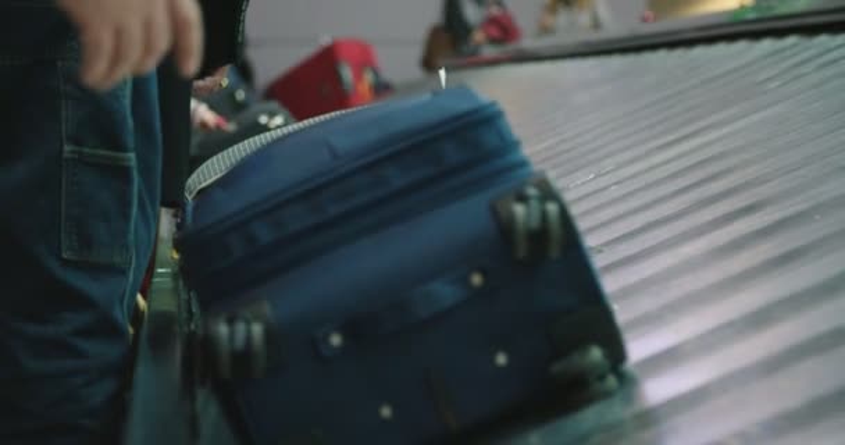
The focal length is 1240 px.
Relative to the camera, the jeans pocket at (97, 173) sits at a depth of one hundred fifty-four centimetres.
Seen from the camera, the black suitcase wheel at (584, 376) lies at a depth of one hundred thirty-nine centimetres.
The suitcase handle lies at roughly one hundred thirty-four centimetres from the camera.
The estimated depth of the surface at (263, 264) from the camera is one hundred thirty-six centimetres.
